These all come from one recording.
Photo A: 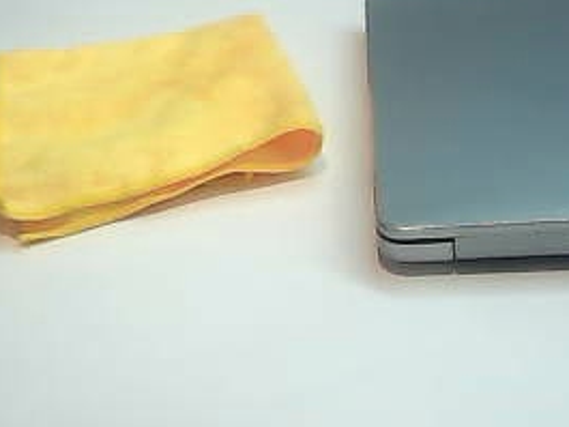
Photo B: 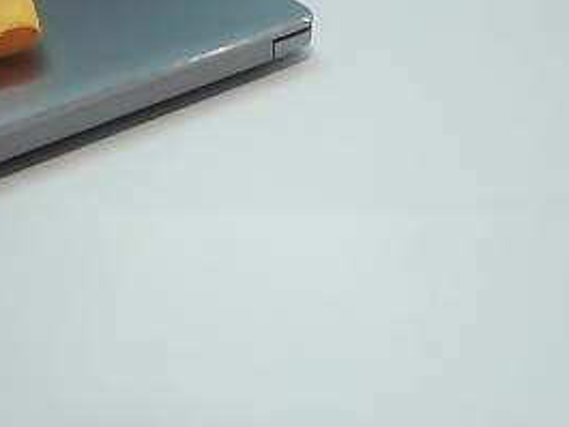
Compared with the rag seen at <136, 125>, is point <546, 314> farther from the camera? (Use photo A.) No
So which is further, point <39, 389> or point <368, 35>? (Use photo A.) point <368, 35>
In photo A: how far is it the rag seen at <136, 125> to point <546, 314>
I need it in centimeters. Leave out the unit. 20.6
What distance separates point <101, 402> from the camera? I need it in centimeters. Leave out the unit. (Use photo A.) 32.7
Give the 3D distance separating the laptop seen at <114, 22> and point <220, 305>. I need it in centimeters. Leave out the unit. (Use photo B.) 17.2
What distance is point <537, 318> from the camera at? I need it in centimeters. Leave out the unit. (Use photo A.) 33.7
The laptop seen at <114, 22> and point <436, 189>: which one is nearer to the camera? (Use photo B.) point <436, 189>
